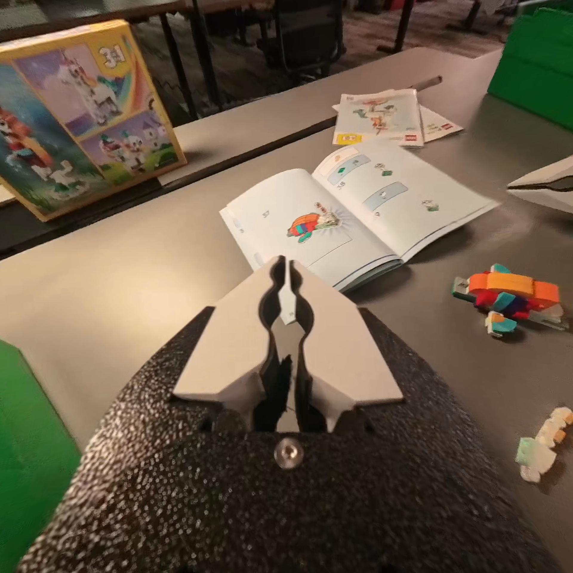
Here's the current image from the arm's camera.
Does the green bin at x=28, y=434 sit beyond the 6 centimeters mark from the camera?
yes

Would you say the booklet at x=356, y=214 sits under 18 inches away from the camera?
yes

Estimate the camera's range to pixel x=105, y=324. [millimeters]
216 millimeters

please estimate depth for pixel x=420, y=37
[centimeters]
300.2 centimeters

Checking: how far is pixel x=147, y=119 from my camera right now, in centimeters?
29.3 centimeters

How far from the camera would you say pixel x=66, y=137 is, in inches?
10.3 inches

